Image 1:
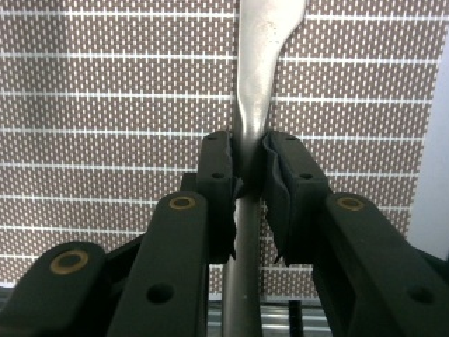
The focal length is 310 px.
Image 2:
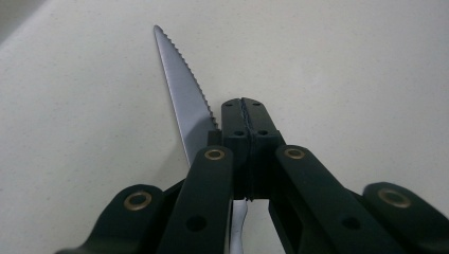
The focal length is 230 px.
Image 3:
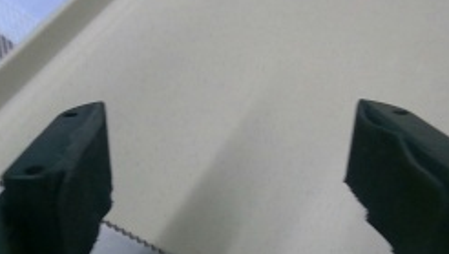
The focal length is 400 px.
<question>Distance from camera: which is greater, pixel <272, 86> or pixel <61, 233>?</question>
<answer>pixel <272, 86></answer>
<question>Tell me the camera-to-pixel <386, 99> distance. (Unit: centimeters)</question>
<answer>19</answer>
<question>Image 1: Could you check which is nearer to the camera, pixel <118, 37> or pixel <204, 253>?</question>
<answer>pixel <204, 253></answer>
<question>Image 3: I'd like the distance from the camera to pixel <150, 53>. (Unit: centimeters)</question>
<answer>17</answer>
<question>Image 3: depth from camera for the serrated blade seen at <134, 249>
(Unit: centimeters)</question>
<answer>14</answer>
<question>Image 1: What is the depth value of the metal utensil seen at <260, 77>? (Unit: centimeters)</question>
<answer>10</answer>
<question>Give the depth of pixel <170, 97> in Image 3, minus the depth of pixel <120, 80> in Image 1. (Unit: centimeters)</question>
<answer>5</answer>
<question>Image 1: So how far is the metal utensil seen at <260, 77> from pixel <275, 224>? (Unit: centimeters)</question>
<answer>5</answer>
